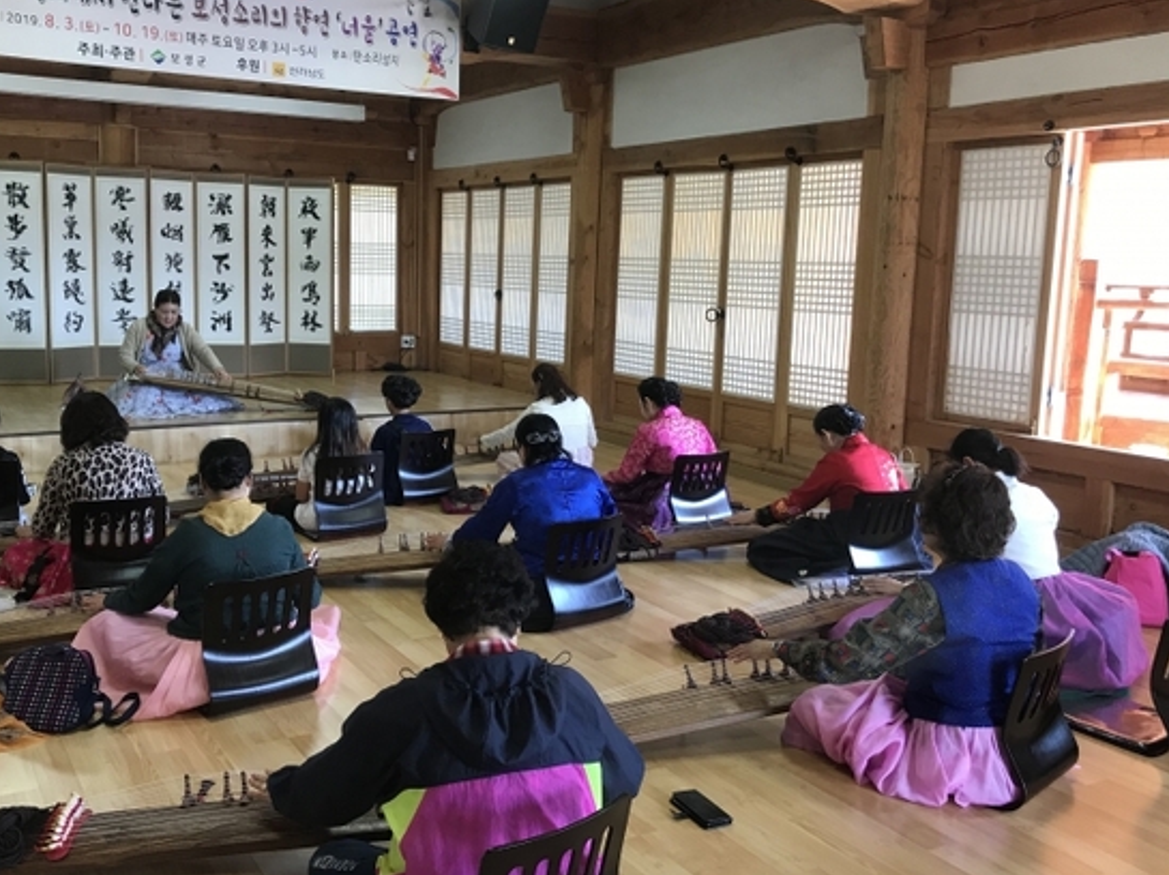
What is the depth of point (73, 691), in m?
3.023
